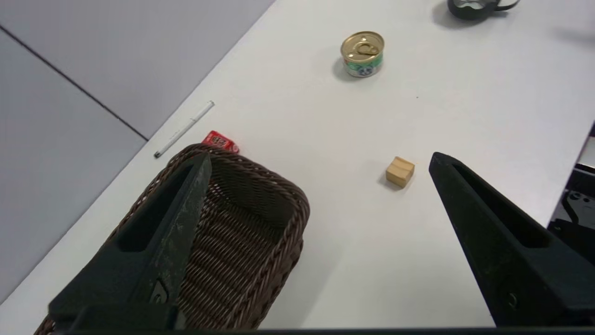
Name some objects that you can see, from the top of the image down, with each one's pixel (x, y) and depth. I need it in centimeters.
tin can: [361, 52]; 45.8 cm
tin can: [214, 138]; 45.9 cm
wooden cube: [400, 170]; 36.0 cm
brown wicker basket: [248, 241]; 39.3 cm

